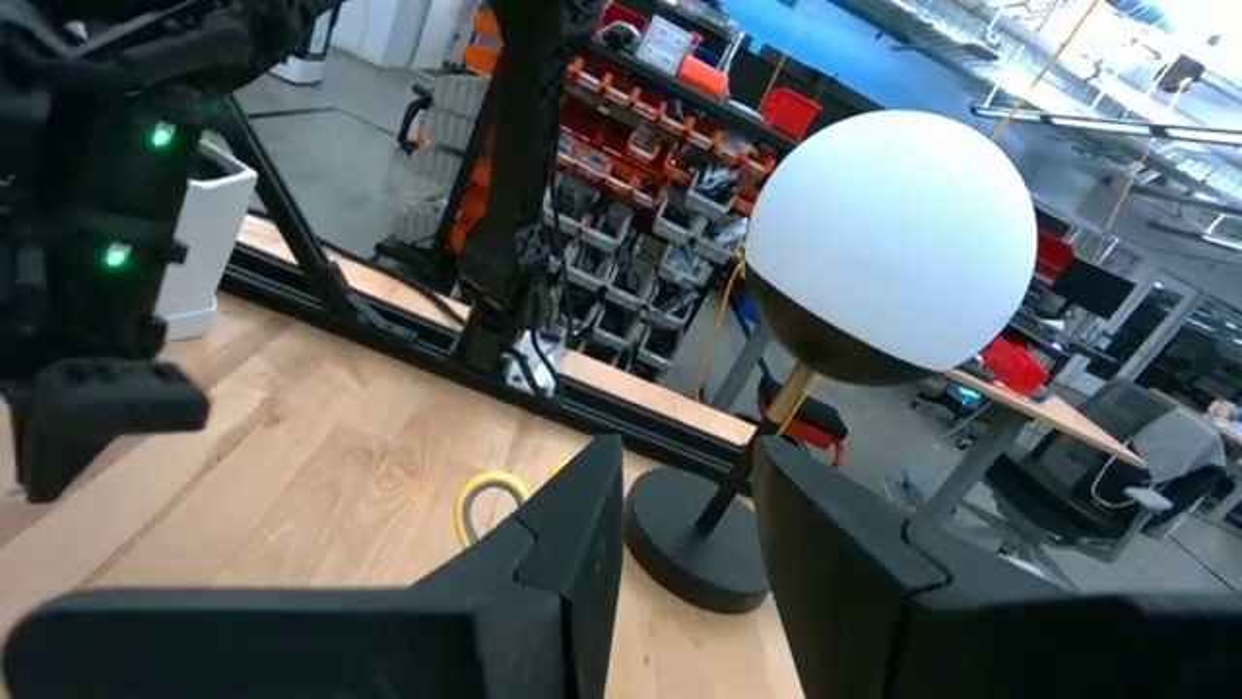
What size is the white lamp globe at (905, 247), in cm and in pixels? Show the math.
True size ~ 18.4 cm
Endpoints: (748, 247), (1035, 247)
Apparent size = 1035 - 748 = 287 px
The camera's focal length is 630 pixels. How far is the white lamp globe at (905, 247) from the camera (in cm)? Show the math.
Depth = focal length * true size / apparent size = 630 * 18.4 / 287 = 40.4 cm
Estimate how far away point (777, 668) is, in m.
0.481
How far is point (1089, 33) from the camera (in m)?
3.766
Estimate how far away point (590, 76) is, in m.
2.049
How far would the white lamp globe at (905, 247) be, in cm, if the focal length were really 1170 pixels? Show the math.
Depth = focal length * true size / apparent size = 1170 * 18.4 / 287 = 75.0 cm
